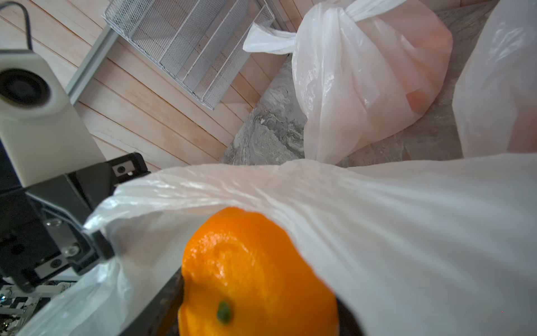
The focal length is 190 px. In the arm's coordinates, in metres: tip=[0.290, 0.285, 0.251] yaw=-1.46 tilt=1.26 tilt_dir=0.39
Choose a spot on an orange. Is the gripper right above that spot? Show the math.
Orange: at (254, 291)
Going straight down, the gripper lands at: (259, 272)
Error right in the image ≈ 0.015 m (measured in the arm's xy plane; from this camera angle, the point appears left of the landing spot)
Error up in the image ≈ -0.011 m
Image right, in the arm's axes = (cos(yaw), sin(yaw)) = (cos(-1.46), sin(-1.46)) = (0.111, -0.994)
Image up, in the arm's axes = (-sin(yaw), cos(yaw)) = (0.994, 0.111)
Move = error right × image right + error up × image up = 0.015 × (0.111, -0.994) + (-0.011) × (0.994, 0.111) = (-0.009, -0.016) m
Goal = tip + move = (0.290, 0.285) + (-0.009, -0.016) = (0.281, 0.269) m
Distance to move = √((-0.009)² + (-0.016)²) = 0.018 m
Lined up (within 0.02 m)? 0.018 < 0.02, so yes
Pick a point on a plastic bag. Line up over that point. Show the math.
Plastic bag: at (370, 68)
Going straight down, the gripper lands at: (259, 272)
Error right in the image ≈ 0.102 m
Error up in the image ≈ 0.211 m
Image right, in the arm's axes = (cos(yaw), sin(yaw)) = (cos(-1.46), sin(-1.46)) = (0.111, -0.994)
Image up, in the arm's axes = (-sin(yaw), cos(yaw)) = (0.994, 0.111)
Move = error right × image right + error up × image up = 0.102 × (0.111, -0.994) + 0.211 × (0.994, 0.111) = (0.221, -0.078) m
Goal = tip + move = (0.290, 0.285) + (0.221, -0.078) = (0.511, 0.207) m
Distance to move = √(0.221² + (-0.078)²) = 0.234 m
Lined up to begin with (within 0.02 m)? 0.234 ≥ 0.02, so no
